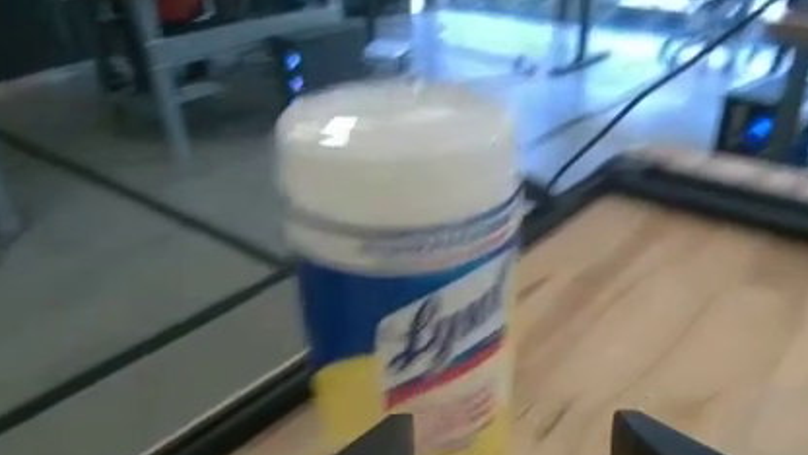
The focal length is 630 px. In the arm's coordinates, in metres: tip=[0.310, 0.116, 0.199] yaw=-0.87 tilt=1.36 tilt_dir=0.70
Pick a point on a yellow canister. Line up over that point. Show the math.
Yellow canister: pixel (401, 314)
Where the gripper would land: below the image
Offset right in the image: about -0.038 m
Offset up in the image: about 0.144 m
Image right, in the arm's axes = (cos(yaw), sin(yaw)) = (cos(-0.87), sin(-0.87)) = (0.645, -0.764)
Image up, in the arm's axes = (-sin(yaw), cos(yaw)) = (0.764, 0.645)
Move = offset right * image right + offset up * image up = -0.038 * (0.645, -0.764) + 0.144 * (0.764, 0.645) = (0.086, 0.122) m
Target = tip + move = (0.310, 0.116) + (0.086, 0.122) = (0.396, 0.238) m
Length of the move = sqrt(0.086^2 + 0.122^2) = 0.149 m
Already lined up (within 0.02 m)? 0.149 >= 0.02, so no
